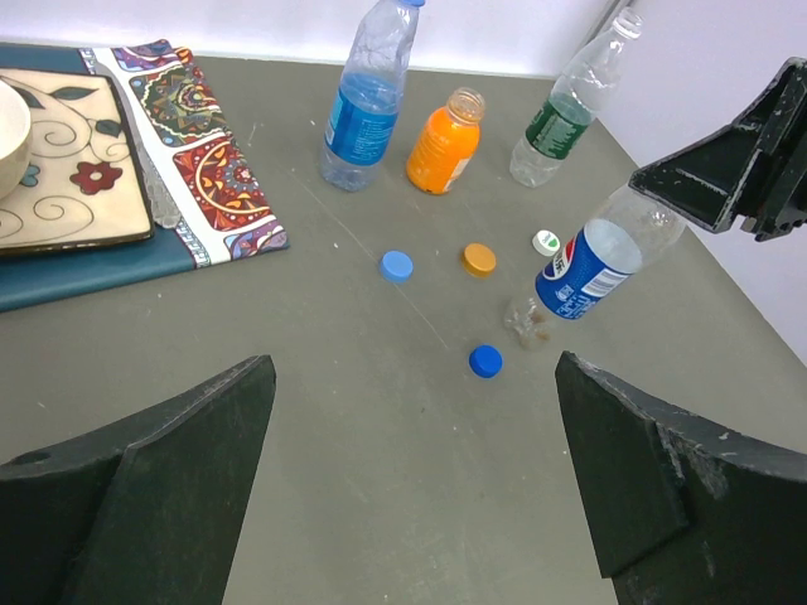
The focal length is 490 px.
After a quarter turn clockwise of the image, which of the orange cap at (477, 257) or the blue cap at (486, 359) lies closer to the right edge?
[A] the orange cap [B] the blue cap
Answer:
A
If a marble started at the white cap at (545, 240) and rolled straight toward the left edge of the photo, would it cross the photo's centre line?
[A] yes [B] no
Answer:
A
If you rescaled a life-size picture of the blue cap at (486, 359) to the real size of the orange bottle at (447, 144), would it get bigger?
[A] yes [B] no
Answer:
A
